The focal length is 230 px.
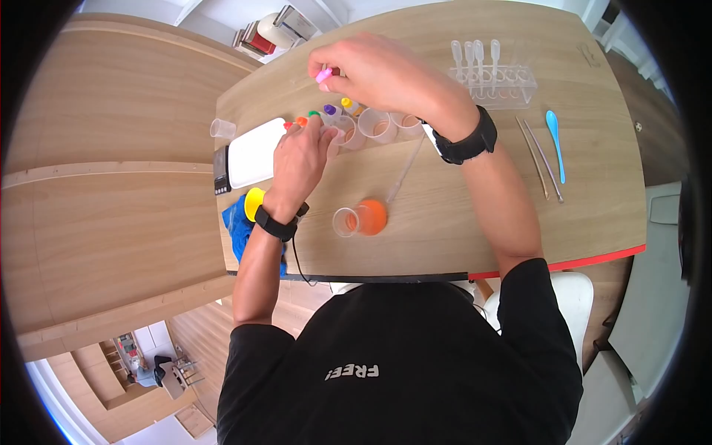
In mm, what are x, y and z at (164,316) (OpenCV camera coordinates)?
(-682, 329, 596)

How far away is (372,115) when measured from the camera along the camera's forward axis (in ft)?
1.27

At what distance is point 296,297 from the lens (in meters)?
1.46

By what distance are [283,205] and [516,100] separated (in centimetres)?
42.1

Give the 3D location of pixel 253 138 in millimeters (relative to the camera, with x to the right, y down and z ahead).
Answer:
(-231, -220, 493)

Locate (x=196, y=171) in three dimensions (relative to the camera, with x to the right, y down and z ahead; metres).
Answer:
(-0.579, -0.217, 0.716)

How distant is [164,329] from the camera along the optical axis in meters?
2.40

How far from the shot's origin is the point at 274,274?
1.132 feet

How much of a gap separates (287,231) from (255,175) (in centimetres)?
25.8

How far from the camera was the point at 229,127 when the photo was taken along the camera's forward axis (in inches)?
21.44

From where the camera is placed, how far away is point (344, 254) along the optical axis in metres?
0.46

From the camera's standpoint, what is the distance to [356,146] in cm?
41.0

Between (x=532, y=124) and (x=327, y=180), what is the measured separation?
406 millimetres

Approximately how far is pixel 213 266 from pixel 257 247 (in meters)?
0.58

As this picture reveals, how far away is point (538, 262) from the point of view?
222 millimetres

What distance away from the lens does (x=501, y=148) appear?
0.586 feet

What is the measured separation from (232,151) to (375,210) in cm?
41.4

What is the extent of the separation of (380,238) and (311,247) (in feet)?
0.50
